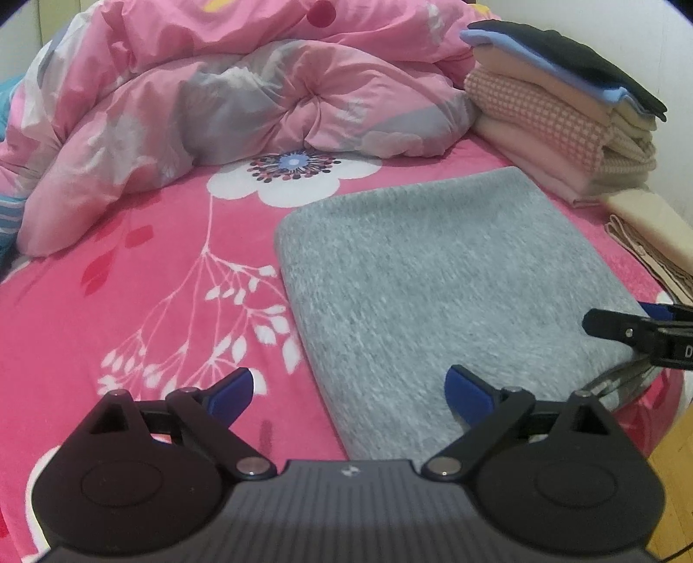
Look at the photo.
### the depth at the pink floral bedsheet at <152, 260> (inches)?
12.0

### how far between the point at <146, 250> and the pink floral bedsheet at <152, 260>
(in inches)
1.1

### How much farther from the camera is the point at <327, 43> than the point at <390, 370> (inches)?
7.5

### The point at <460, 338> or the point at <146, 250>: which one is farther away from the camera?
point at <146, 250>

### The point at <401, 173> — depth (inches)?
16.0

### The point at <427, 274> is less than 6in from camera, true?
no

